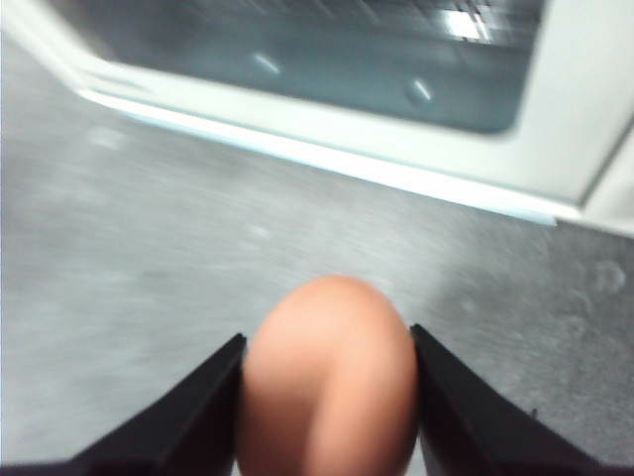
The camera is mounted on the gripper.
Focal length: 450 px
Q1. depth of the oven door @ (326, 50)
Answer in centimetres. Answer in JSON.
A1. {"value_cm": 27.7}

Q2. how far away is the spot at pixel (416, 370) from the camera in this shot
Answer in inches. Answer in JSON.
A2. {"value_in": 3.9}

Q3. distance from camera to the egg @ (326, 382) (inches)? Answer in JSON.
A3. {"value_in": 3.4}

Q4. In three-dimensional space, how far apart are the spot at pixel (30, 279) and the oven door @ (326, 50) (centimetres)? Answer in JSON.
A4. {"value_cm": 24.3}

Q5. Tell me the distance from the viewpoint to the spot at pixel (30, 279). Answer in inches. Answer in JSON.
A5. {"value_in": 11.6}

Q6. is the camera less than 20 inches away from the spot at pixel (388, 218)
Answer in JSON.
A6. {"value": true}

